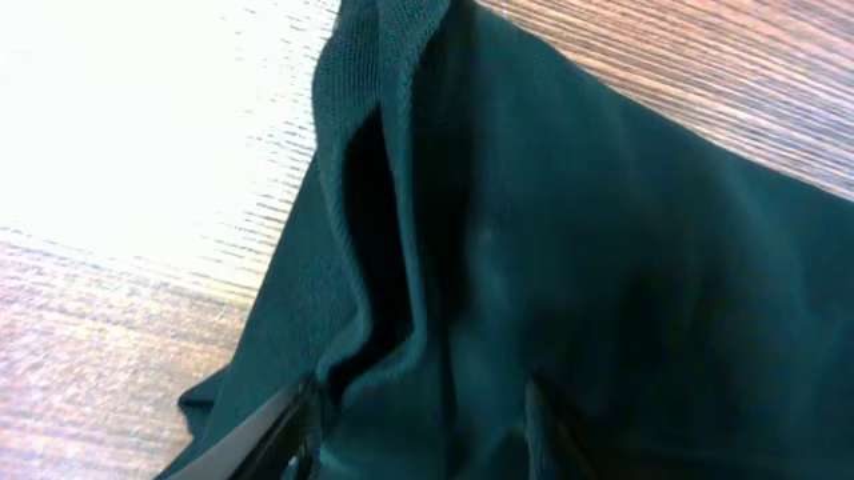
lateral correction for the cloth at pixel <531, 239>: right
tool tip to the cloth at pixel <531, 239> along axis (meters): 0.049
